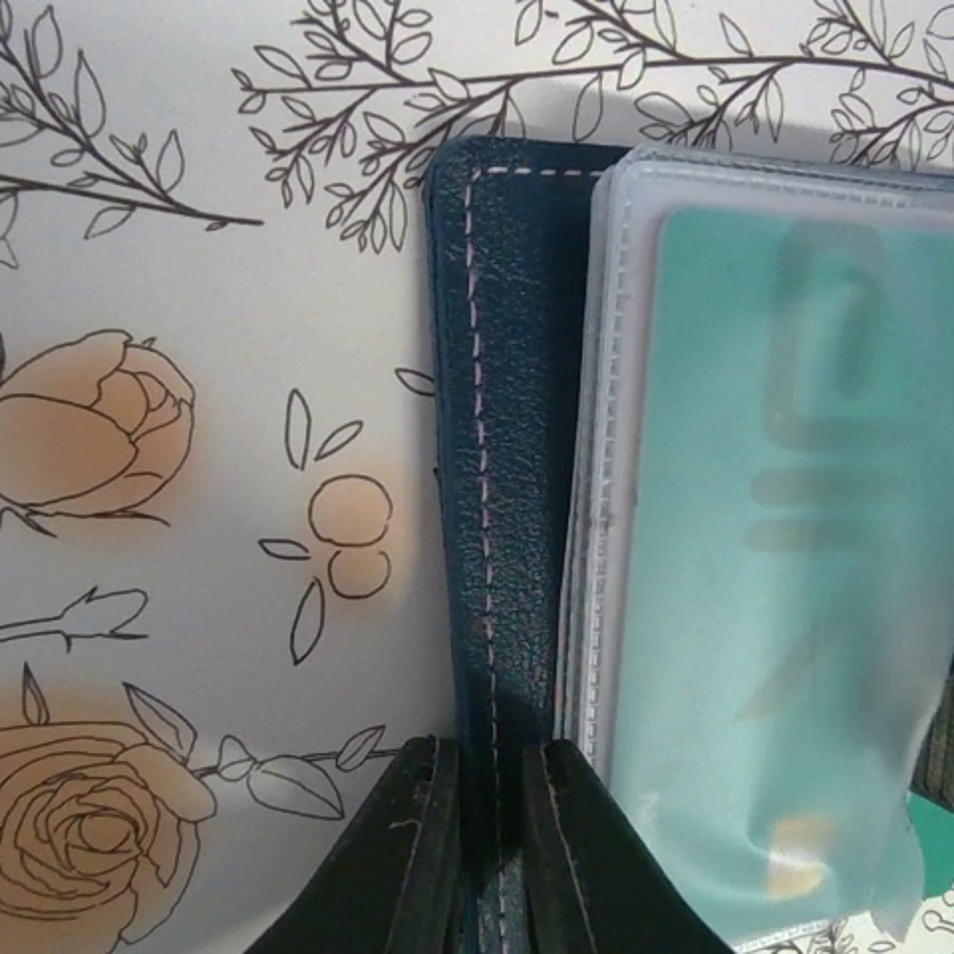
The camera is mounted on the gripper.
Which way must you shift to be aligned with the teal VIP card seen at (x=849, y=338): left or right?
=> Right.
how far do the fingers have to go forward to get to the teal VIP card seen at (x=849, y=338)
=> 20 millimetres.
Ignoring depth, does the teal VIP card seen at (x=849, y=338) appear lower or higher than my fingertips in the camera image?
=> Higher.
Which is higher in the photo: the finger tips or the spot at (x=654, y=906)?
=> The finger tips.
